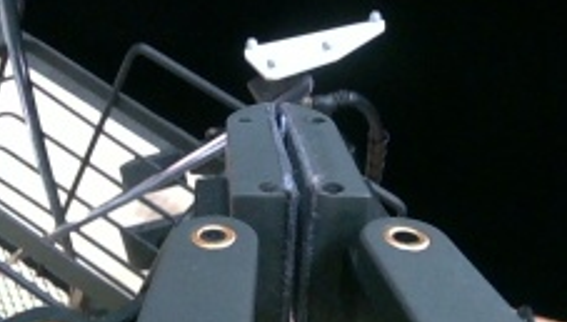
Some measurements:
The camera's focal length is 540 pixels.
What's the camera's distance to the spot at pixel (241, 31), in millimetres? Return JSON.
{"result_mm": 1218}
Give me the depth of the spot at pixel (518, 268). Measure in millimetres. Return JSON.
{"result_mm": 1286}
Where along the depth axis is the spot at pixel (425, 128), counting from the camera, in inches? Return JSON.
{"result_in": 47.2}
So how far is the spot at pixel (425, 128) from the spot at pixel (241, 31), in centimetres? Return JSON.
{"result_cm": 46.0}
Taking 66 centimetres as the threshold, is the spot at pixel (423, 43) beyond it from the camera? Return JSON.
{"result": true}
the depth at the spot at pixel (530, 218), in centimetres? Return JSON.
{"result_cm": 122.7}
